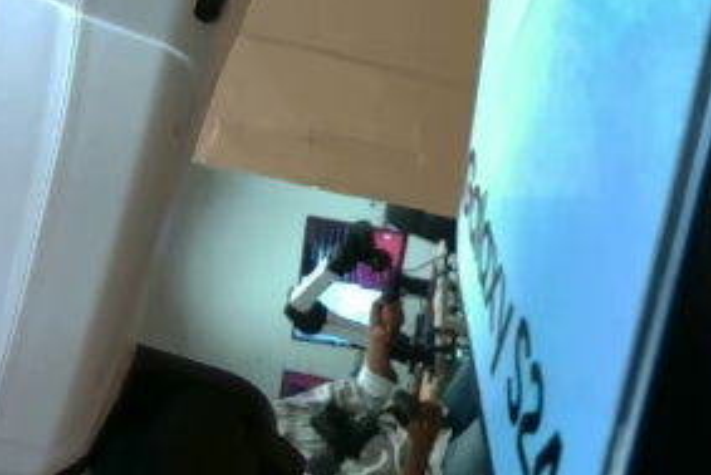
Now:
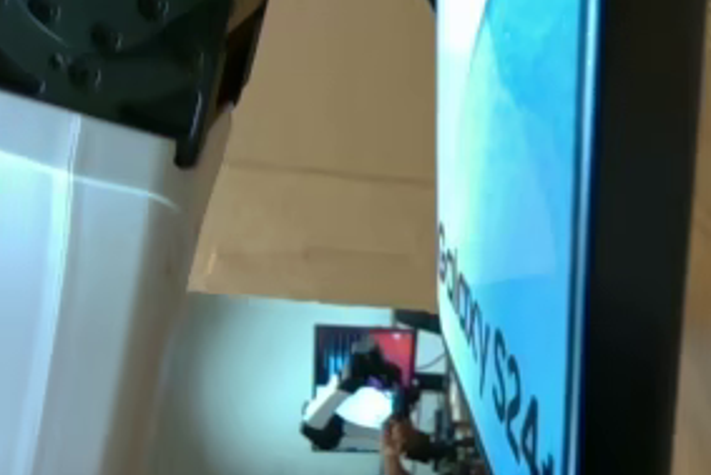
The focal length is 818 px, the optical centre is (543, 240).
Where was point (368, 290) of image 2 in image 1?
[367, 182]
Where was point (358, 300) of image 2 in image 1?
[355, 190]
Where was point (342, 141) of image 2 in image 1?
[360, 27]
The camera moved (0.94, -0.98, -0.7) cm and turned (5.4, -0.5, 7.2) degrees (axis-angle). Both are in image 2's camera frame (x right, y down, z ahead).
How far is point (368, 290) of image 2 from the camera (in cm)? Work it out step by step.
Match in image 1: (367, 182)
Lens distortion: small
With the camera's turn undone = (367, 182) rotated by (-5.4, 0.5, -7.2) degrees = (374, 281)
Shift in y = 281 − 290 = -9 px, too small to triangulate
Depth ≈ 90.6 cm
